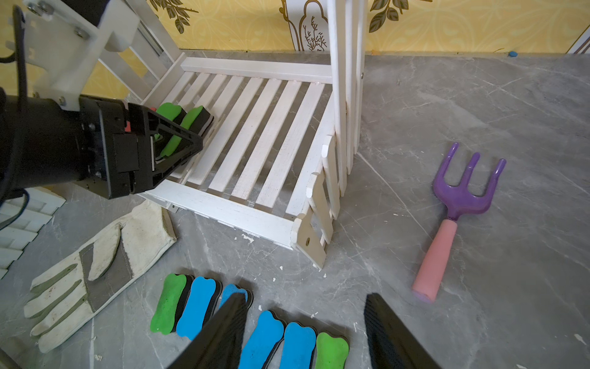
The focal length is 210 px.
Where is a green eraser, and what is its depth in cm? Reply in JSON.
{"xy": [332, 347], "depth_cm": 23.8}
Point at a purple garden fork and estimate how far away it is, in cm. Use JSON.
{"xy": [462, 203], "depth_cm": 28.9}
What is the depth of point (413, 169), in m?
0.33
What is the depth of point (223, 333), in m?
0.07
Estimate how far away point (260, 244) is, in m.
0.33
